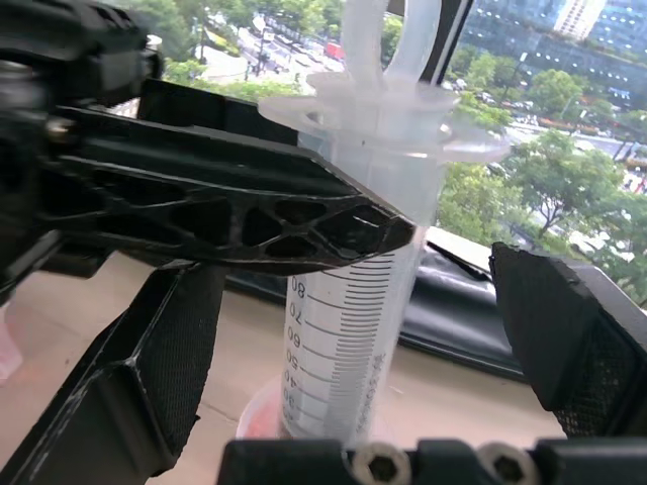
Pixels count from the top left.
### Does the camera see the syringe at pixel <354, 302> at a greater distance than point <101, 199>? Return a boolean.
true

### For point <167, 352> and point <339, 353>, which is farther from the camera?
point <339, 353>

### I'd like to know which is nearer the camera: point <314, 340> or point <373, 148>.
point <373, 148>

